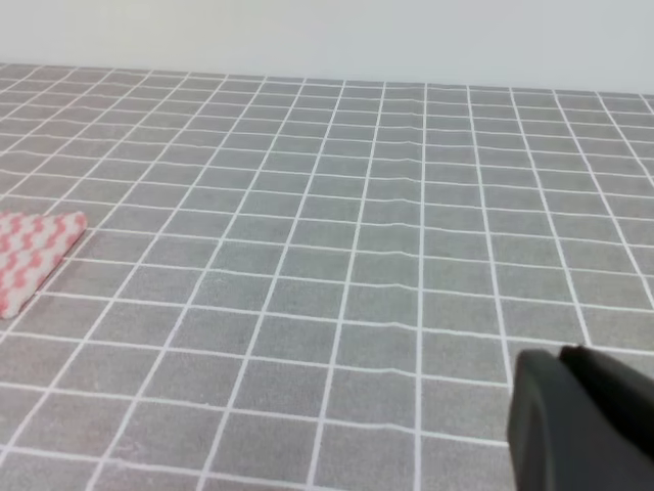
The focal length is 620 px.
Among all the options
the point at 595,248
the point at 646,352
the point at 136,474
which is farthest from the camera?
the point at 595,248

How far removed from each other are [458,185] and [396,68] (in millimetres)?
227

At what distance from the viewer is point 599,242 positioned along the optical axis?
1.421 ft

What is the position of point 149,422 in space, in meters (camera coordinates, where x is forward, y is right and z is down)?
(0.299, -0.080, 0.076)

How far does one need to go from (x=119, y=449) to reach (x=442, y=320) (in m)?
0.188

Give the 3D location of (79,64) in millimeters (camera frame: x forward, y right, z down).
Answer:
(712, -269, -225)

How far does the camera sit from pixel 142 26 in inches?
26.76

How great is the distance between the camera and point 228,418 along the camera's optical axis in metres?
0.302

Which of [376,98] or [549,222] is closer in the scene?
[549,222]

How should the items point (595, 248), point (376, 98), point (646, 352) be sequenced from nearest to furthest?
point (646, 352)
point (595, 248)
point (376, 98)

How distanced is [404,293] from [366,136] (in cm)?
23.6

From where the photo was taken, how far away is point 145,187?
1.601 ft

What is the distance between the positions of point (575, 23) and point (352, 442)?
51.8 centimetres

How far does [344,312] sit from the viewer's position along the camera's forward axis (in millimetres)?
366

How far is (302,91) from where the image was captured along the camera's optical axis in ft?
2.188

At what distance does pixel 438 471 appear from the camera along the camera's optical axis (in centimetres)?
28.1

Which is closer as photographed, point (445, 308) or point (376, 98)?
point (445, 308)

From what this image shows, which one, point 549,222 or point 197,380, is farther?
point 549,222

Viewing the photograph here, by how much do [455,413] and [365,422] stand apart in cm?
4.5

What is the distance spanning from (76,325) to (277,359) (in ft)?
0.384

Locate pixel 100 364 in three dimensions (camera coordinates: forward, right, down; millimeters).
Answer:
(328, -113, 53)

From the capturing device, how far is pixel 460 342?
0.348 m

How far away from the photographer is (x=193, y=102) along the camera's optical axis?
0.635 metres
